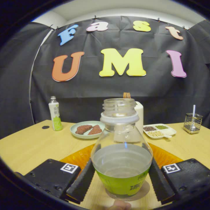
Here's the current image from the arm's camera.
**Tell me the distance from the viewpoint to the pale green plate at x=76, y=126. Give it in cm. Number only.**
50.4

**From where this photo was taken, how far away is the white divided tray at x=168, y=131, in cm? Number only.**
35.0

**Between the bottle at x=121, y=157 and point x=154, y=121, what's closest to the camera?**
bottle at x=121, y=157

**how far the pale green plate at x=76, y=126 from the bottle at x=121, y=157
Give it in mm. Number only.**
475

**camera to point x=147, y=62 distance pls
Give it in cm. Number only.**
56.4

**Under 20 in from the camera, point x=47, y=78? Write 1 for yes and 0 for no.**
0

